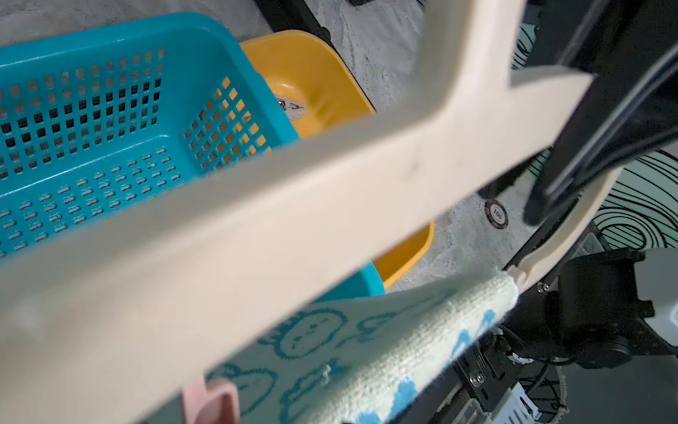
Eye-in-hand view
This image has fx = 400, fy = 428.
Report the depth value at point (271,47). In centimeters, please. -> ~39.3 centimeters.
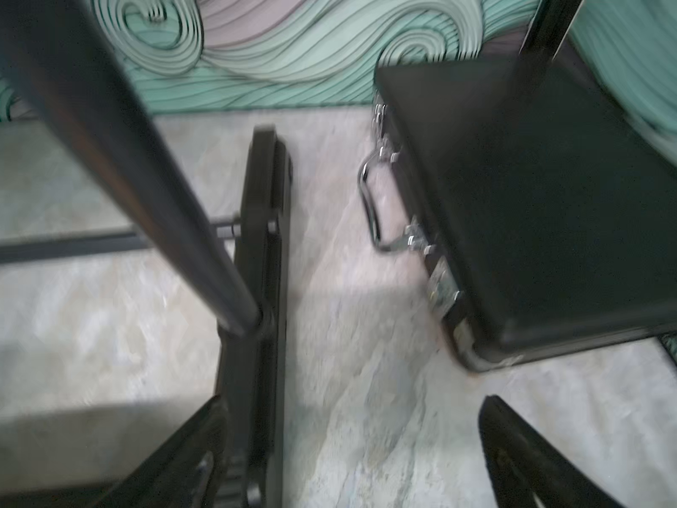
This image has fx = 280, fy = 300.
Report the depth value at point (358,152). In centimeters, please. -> ~33.5 centimeters.
